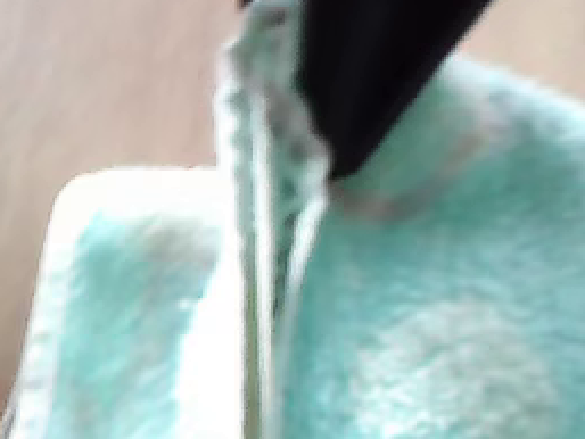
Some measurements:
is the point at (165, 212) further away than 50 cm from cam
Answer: No
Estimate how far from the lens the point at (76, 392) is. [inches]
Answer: Approx. 8.1 in
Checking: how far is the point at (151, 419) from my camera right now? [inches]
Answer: Approx. 8.1 in
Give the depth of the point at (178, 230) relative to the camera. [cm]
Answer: Approx. 21.8 cm
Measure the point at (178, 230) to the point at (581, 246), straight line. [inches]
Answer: Approx. 3.3 in
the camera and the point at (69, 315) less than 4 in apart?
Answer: No
